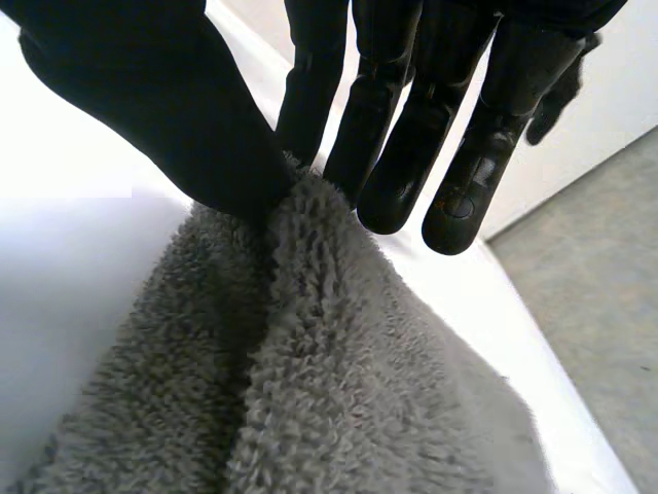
**What's the camera's distance to point x=648, y=185, in m? Roughly is fine. Answer in JSON.**
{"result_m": 0.69}

**Guess how far point x=622, y=241 is from the lens. (in m) Roughly is fine. Answer in JSON.**
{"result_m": 0.68}

**Compute the depth of point x=538, y=346 in camera coordinates. (in m) Roughly is fine. Answer in JSON.**
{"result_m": 0.62}

**the depth at point x=539, y=177, in m? Roughly is fine. Answer in JSON.**
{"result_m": 0.83}

**How far away from the viewer does point x=516, y=252 sit, in m? Roughly is fine. Answer in JSON.**
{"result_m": 0.81}

**If you measured straight from point x=516, y=252 to point x=622, y=241 with a ruler, what would you get, in m? Roughly is fine. Answer in JSON.**
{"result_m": 0.18}

**Determine the distance from point x=538, y=346 to point x=648, y=185. (in m) Roughly is fine. Answer in JSON.**
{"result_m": 0.35}

